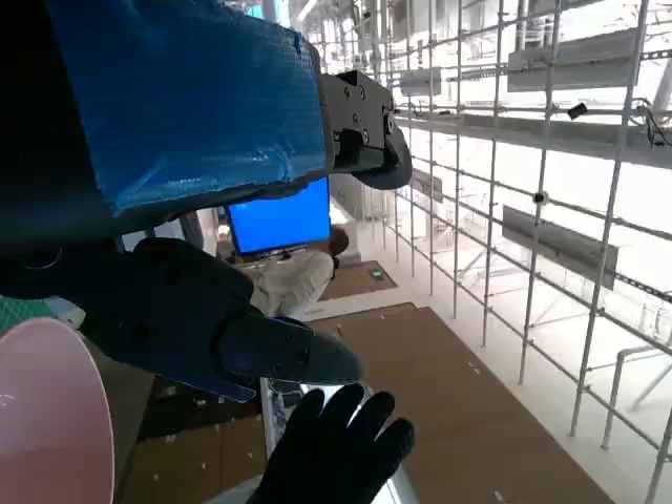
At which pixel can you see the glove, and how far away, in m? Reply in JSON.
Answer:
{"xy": [336, 446], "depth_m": 0.289}

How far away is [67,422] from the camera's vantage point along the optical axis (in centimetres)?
31.0

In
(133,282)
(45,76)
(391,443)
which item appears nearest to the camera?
(45,76)

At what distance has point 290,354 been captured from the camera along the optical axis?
91mm

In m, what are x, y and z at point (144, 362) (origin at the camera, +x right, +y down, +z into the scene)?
(-0.036, 0.020, 0.077)

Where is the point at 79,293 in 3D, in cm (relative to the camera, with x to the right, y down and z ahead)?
(-4.4, 0.7, 7.0)

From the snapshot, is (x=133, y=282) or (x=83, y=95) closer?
(x=83, y=95)

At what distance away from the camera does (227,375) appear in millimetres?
83

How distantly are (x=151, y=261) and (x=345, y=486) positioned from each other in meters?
0.249

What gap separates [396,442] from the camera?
29.2 centimetres

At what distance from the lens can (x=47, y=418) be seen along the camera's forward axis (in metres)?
0.300

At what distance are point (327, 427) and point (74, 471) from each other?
19.3cm

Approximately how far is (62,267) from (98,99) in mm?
34

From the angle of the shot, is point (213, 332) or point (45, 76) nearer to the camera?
point (45, 76)

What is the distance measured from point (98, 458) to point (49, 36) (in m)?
0.358

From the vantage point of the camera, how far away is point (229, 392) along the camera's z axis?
0.277ft

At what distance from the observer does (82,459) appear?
31.0 cm

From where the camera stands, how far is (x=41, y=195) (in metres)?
0.048
